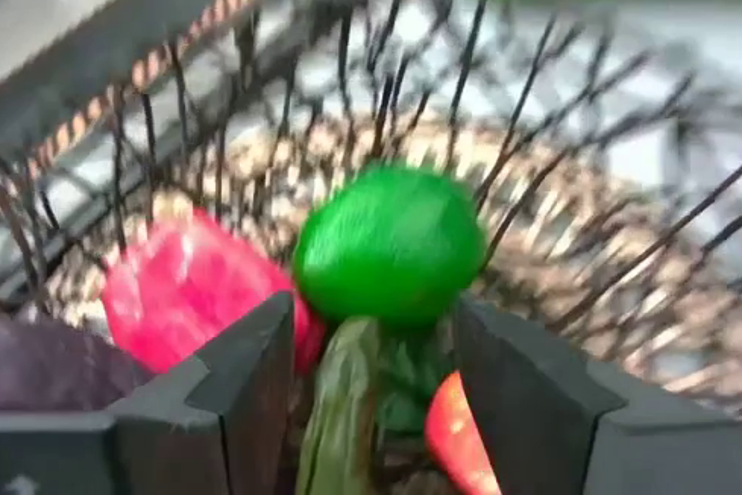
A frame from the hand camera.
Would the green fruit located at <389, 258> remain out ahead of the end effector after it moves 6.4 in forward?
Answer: No
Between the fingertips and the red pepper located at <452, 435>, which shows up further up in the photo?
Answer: The fingertips
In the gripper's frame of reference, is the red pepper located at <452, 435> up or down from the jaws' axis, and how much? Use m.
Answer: Down by 0.064 m
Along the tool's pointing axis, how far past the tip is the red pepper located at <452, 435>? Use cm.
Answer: 3.1 cm
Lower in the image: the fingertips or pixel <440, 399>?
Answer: Pixel <440, 399>
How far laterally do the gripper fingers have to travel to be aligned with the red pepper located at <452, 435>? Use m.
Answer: Right by 0.030 m
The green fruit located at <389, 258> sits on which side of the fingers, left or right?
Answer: Right
